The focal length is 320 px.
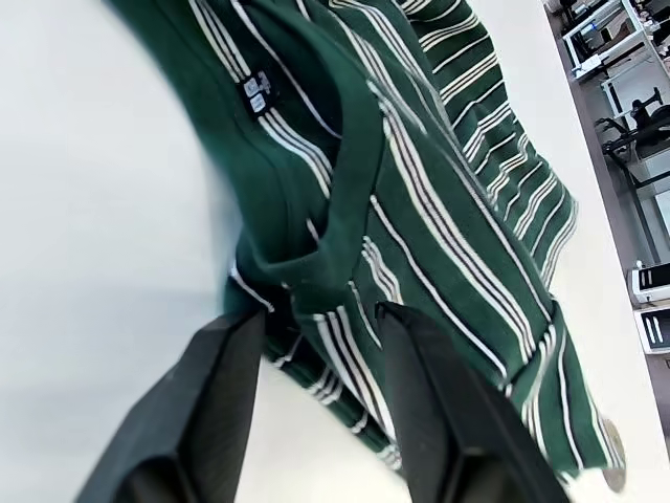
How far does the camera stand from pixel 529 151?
0.950 feet

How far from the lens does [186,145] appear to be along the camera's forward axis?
0.12 metres

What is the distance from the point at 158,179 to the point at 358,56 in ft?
0.36

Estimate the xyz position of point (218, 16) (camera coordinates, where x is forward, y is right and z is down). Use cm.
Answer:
(12.2, -4.4, -9.9)

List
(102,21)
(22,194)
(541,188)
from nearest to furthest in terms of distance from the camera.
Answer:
1. (22,194)
2. (102,21)
3. (541,188)

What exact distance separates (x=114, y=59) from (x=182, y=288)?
0.09 metres

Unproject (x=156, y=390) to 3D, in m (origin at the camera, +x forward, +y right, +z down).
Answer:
(0.062, -0.034, 0.023)

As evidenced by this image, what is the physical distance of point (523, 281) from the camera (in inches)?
7.36

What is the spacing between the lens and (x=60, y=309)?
3.46 inches

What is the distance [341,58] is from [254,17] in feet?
0.12

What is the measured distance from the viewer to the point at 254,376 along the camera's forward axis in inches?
3.46

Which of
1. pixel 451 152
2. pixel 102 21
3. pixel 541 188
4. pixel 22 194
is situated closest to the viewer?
pixel 22 194

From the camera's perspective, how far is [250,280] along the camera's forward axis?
0.11 metres

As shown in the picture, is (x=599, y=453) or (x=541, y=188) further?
(x=541, y=188)

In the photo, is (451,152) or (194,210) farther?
(451,152)

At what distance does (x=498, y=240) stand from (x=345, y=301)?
0.365 feet

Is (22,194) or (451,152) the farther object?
(451,152)

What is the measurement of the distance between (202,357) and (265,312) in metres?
0.04

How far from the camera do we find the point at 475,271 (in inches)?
6.62

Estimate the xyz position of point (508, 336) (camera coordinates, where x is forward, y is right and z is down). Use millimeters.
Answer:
(172, 95, 34)

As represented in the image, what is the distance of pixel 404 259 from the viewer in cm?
14.9

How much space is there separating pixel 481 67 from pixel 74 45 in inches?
11.12

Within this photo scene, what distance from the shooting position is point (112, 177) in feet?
0.33
